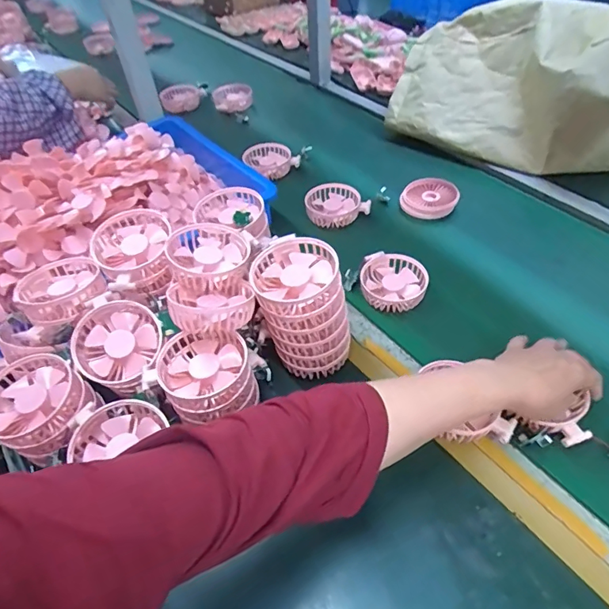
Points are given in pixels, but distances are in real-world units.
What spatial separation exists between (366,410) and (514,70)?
30.69 inches

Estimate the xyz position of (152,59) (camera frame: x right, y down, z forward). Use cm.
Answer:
(-50.5, -81.2, 151.9)

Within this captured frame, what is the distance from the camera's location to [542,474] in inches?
17.74

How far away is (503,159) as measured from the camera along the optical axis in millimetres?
825

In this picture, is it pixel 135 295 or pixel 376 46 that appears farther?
pixel 376 46

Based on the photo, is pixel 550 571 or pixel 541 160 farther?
pixel 541 160

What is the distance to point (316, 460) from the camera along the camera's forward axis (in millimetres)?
330

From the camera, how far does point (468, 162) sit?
0.84m

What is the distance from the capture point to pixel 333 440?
33.6 cm

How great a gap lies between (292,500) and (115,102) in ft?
3.75

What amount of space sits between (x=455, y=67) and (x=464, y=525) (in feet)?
2.71

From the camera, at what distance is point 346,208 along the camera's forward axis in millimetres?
751

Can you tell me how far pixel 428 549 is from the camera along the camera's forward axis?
41.4cm

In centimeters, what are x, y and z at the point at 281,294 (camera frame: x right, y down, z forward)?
(-2.4, -1.0, 47.0)

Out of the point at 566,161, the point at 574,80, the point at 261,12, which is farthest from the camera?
the point at 261,12

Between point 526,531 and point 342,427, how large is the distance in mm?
224

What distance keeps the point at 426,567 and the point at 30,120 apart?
1.04 meters

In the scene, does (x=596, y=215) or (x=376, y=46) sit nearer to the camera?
(x=596, y=215)

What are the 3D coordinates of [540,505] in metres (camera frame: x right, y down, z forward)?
(0.222, 0.189, 0.430)

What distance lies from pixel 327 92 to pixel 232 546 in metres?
1.12

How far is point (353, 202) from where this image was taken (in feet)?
2.51

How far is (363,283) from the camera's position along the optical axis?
642 millimetres

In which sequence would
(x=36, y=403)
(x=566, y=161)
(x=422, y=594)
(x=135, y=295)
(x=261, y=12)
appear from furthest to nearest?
(x=261, y=12) > (x=566, y=161) > (x=135, y=295) > (x=36, y=403) > (x=422, y=594)
